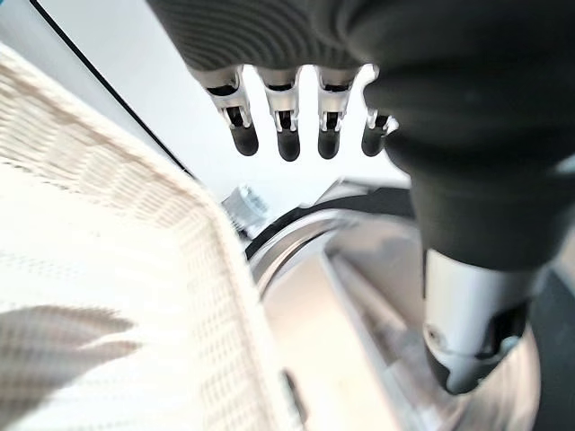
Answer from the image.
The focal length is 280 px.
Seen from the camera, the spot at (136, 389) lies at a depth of 174 mm.
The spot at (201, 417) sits 201 mm from the camera.
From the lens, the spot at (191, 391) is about 207 mm away.
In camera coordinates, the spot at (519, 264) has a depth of 63 mm.
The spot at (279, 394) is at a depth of 207 mm.
